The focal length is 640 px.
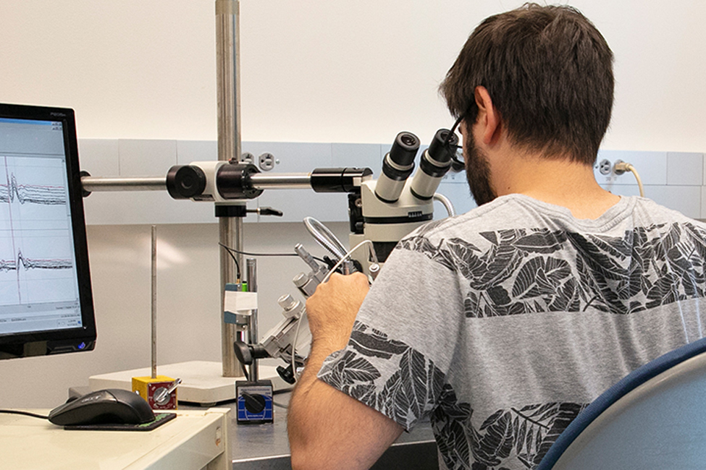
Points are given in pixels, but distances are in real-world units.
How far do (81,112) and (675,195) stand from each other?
6.67 ft

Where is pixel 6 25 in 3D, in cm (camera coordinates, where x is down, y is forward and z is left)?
(-56, 171, 92)

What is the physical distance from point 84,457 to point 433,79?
1698 mm

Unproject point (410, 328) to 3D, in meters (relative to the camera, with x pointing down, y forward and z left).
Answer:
(0.10, 0.71, -0.06)

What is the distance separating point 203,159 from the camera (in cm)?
183

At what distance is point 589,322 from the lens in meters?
0.74

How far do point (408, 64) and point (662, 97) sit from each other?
1.02m

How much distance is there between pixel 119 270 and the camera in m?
1.82

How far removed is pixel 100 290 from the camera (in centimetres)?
180

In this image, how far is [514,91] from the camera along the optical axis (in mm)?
892

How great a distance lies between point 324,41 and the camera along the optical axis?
6.54 ft

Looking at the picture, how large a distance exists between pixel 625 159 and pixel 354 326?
1863mm

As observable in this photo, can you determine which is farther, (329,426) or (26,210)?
(26,210)

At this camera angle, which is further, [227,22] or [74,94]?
[74,94]

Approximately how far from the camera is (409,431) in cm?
73

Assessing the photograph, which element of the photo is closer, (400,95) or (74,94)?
(74,94)

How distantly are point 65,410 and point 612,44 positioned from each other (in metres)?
2.17

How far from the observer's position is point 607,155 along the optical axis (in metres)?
2.27

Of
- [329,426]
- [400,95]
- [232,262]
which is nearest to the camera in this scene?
[329,426]

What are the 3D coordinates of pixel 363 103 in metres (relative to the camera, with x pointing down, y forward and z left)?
(-0.42, 2.04, -0.03)

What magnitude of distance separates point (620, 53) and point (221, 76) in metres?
1.55

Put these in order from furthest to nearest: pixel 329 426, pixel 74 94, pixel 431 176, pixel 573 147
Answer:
pixel 74 94
pixel 431 176
pixel 573 147
pixel 329 426

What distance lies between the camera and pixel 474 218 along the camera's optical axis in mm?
774
